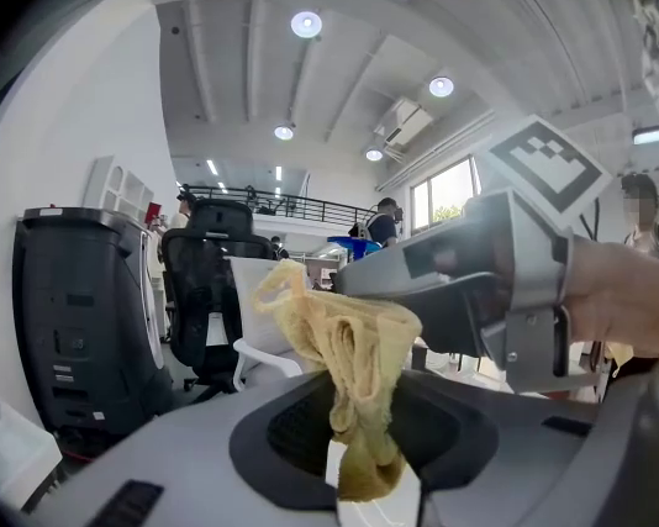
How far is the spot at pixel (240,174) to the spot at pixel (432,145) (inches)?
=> 246.3
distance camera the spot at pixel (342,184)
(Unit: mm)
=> 6436
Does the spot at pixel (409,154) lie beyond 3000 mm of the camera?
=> yes
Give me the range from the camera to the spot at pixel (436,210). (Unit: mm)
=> 5123
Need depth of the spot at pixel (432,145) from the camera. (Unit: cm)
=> 432.7
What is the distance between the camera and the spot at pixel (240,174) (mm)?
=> 6180
